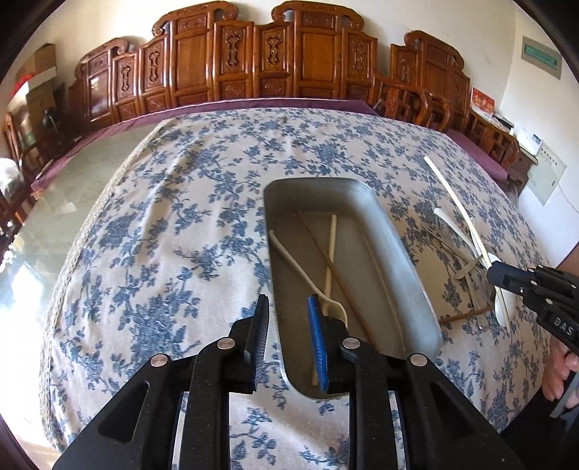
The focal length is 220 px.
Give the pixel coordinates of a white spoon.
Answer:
[294, 264]

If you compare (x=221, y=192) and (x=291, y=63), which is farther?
(x=291, y=63)

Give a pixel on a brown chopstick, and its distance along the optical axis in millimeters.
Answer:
(326,257), 234 millimeters

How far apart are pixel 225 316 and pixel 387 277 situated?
0.17 meters

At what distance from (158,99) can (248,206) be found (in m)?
1.27

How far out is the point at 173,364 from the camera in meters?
0.07

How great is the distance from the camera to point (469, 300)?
206mm

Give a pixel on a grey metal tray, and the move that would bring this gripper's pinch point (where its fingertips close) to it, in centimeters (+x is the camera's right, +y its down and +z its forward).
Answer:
(402,255), offset (10.2, -2.6, 5.1)

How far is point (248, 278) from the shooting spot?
21.7 centimetres

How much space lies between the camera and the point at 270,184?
22.6 centimetres

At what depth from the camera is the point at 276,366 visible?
0.17 metres

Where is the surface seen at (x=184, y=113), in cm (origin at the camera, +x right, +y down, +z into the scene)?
(-52.2, -65.7, 87.2)

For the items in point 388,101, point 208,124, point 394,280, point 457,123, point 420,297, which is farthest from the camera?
point 457,123

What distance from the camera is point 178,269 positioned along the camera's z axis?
217 millimetres

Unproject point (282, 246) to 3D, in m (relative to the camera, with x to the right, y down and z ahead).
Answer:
(-0.007, 0.001, 0.243)

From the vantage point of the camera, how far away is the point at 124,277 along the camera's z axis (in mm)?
205

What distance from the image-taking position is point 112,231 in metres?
0.25

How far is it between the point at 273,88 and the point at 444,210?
3.683 ft

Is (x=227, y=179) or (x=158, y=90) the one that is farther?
(x=158, y=90)

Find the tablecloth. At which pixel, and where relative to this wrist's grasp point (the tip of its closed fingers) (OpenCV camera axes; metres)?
(163,224), offset (-0.165, -0.063, 0.127)

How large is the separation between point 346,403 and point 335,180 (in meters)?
0.23
